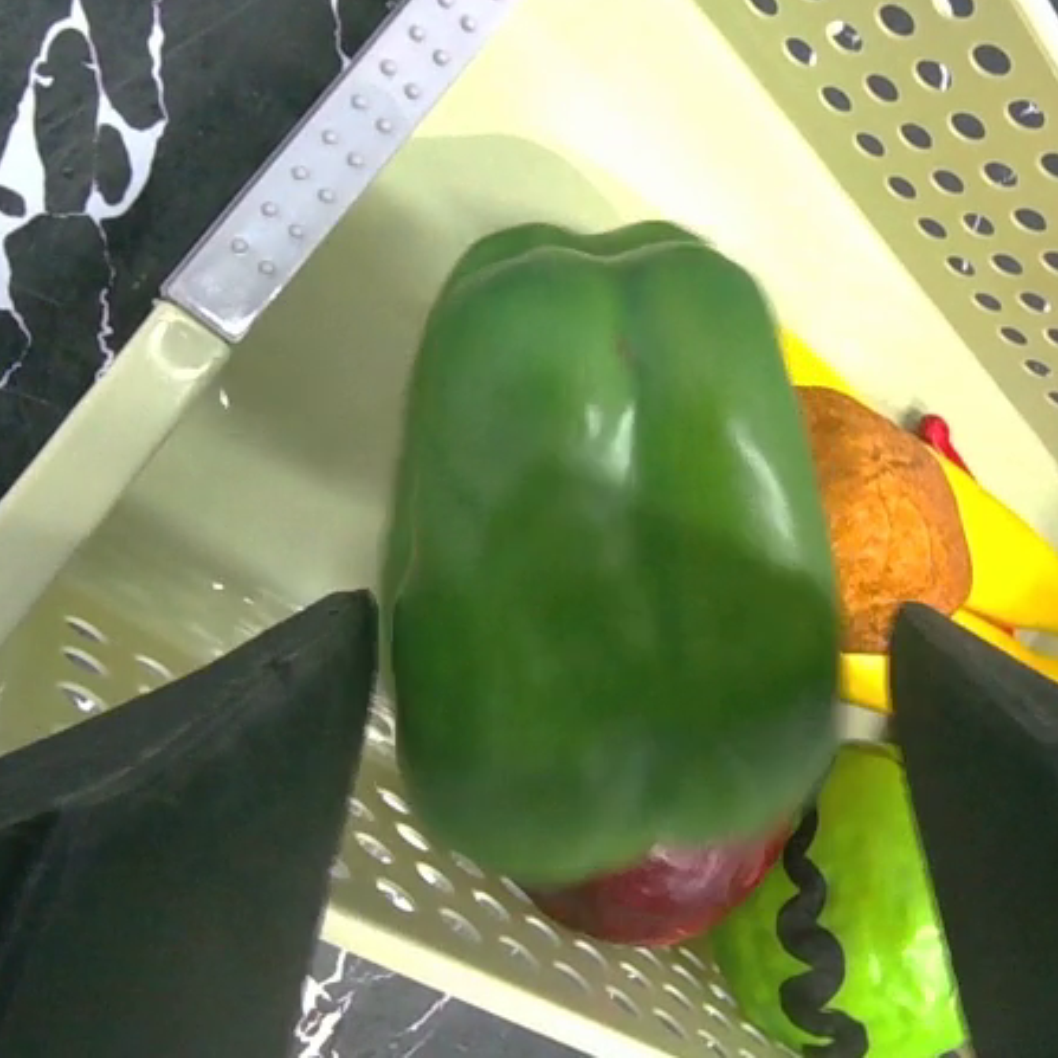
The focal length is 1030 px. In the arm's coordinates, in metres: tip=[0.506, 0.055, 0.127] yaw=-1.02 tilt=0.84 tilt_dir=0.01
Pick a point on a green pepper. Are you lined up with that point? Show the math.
Green pepper: pixel (607, 566)
Going straight down, the gripper lands at: (625, 621)
Gap right in the picture ≈ -0.011 m
Gap up in the picture ≈ 0.013 m
Picture right, in the arm's axes = (cos(yaw), sin(yaw)) = (cos(-1.02), sin(-1.02)) = (0.523, -0.852)
Picture up, in the arm's axes = (-sin(yaw), cos(yaw)) = (0.852, 0.523)
Move = gap right × picture right + gap up × picture up = -0.011 × (0.523, -0.852) + 0.013 × (0.852, 0.523) = (0.005, 0.016) m
New position = tip + move = (0.506, 0.055) + (0.005, 0.016) = (0.511, 0.071) m
Distance to move = √(0.005² + 0.016²) = 0.017 m
Lined up (within 0.02 m)? 0.017 < 0.02, so yes
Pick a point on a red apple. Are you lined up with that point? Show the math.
Red apple: pixel (649, 905)
Going straight down, the gripper lands at: (625, 621)
Gap right in the picture ≈ 0.026 m
Gap up in the picture ≈ -0.075 m
Picture right, in the arm's axes = (cos(yaw), sin(yaw)) = (cos(-1.02), sin(-1.02)) = (0.523, -0.852)
Picture up, in the arm's axes = (-sin(yaw), cos(yaw)) = (0.852, 0.523)
Move = gap right × picture right + gap up × picture up = 0.026 × (0.523, -0.852) + (-0.075) × (0.852, 0.523) = (-0.050, -0.061) m
New position = tip + move = (0.506, 0.055) + (-0.050, -0.061) = (0.456, -0.006) m
Distance to move = √((-0.050)² + (-0.061)²) = 0.079 m
Lined up (within 0.02 m)? 0.079 ≥ 0.02, so no
